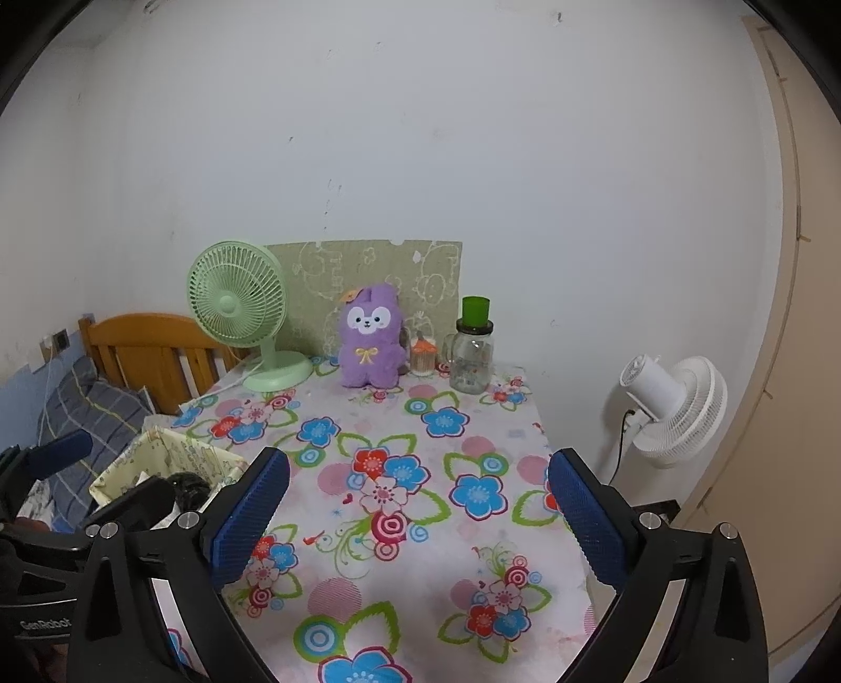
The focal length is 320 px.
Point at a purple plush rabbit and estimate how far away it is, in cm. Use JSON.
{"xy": [371, 337], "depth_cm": 64.3}
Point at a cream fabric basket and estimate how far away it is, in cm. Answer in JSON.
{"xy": [179, 452], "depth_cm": 35.4}
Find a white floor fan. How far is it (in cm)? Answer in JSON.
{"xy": [673, 410], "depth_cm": 55.4}
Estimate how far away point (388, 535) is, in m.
0.351
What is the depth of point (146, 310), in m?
0.780
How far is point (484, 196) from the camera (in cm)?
60.8
